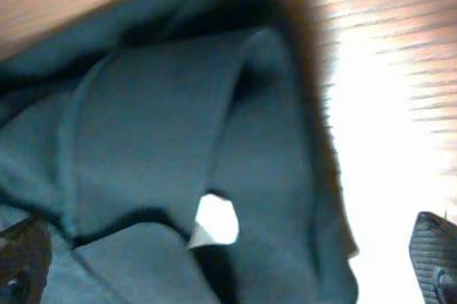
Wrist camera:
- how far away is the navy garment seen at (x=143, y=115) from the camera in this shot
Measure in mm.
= 144
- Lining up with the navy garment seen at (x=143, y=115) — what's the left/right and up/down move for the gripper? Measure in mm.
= 33 to the left, then 9 up
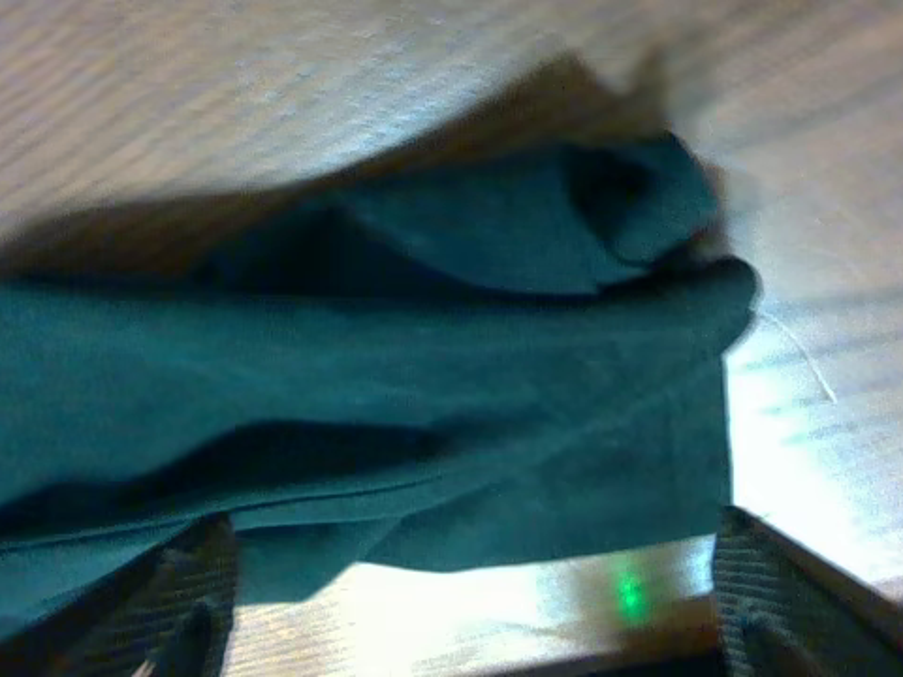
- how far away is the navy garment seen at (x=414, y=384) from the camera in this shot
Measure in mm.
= 184
